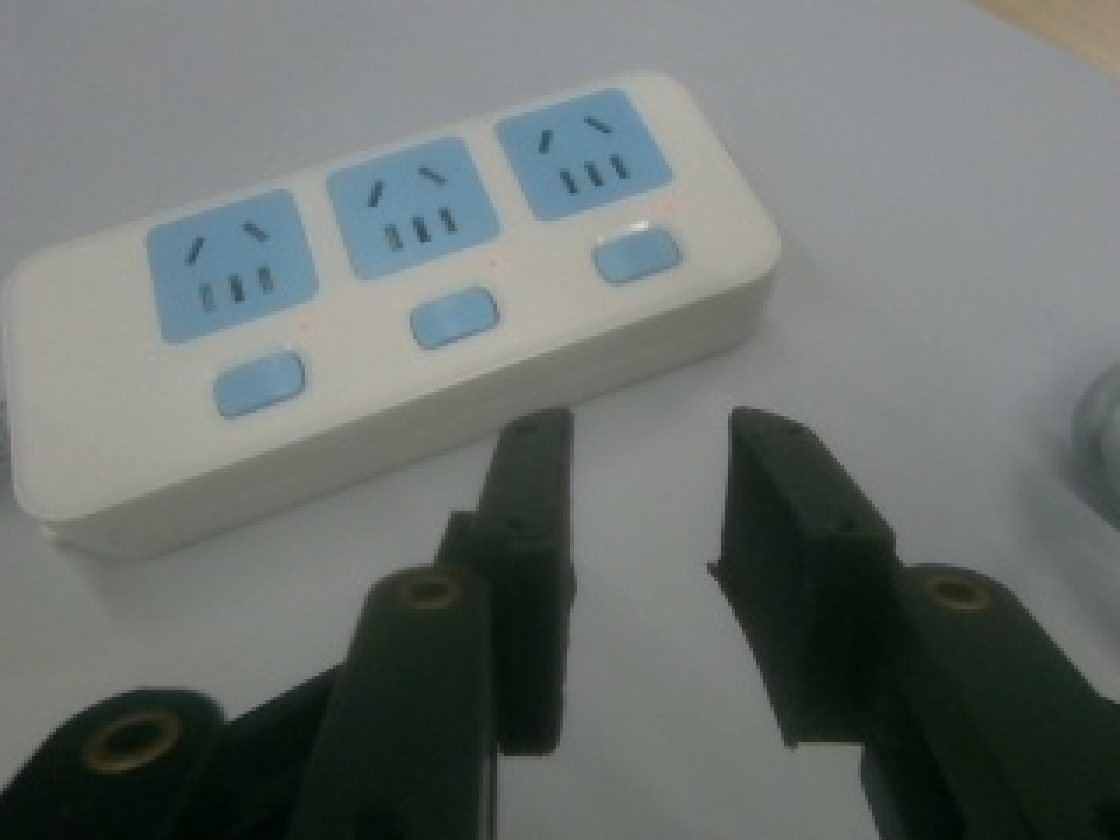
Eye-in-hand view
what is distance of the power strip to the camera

6.3 inches

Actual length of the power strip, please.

6.5 inches

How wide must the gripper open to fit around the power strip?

2.8 inches

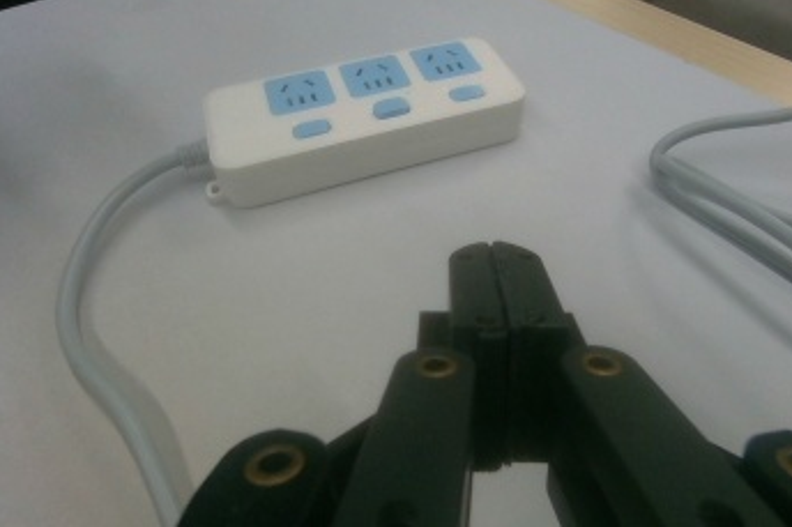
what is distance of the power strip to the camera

9.8 inches

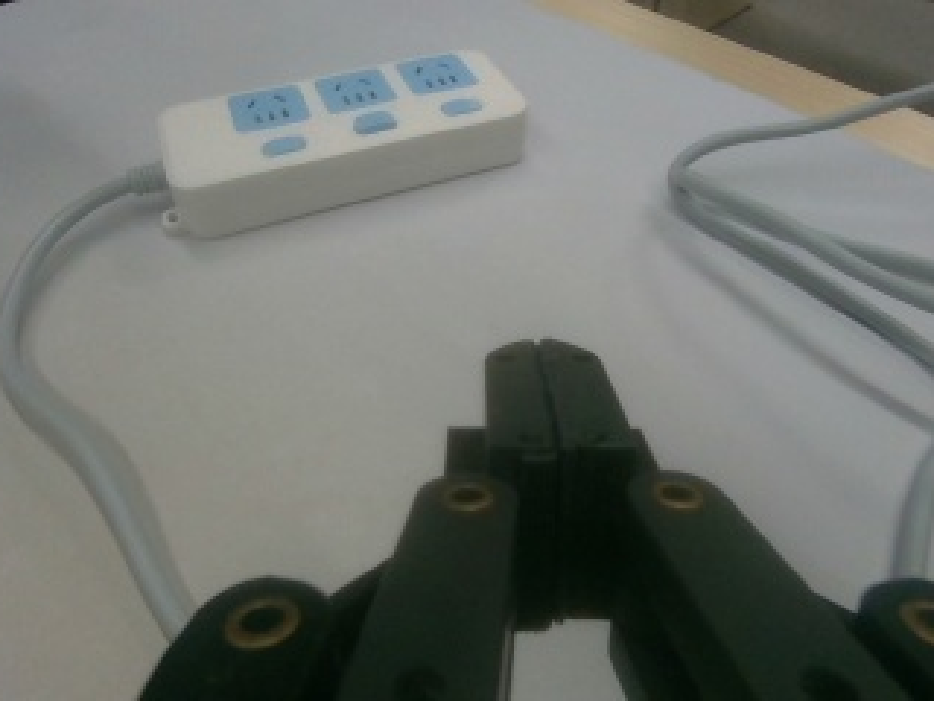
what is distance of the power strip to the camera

10.8 inches

